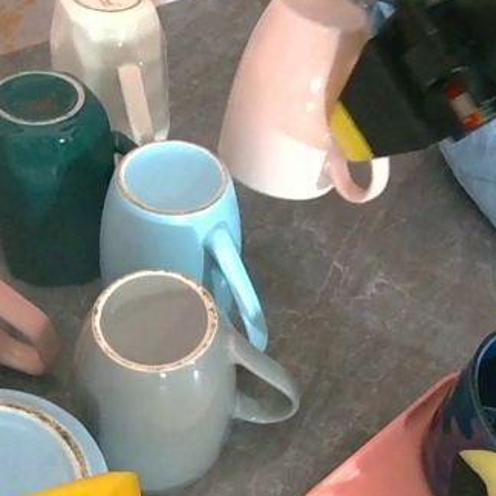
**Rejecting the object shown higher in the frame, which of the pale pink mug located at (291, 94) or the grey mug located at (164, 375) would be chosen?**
the grey mug

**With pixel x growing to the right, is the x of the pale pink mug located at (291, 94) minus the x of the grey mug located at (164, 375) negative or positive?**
positive

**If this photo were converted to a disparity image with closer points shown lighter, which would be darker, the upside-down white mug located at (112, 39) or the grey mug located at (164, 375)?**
the upside-down white mug

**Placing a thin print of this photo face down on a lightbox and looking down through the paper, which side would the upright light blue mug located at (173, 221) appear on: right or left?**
right

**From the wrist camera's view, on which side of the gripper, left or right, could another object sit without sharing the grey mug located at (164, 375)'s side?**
right

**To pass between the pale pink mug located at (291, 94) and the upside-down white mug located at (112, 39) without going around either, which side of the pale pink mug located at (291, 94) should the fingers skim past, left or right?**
left

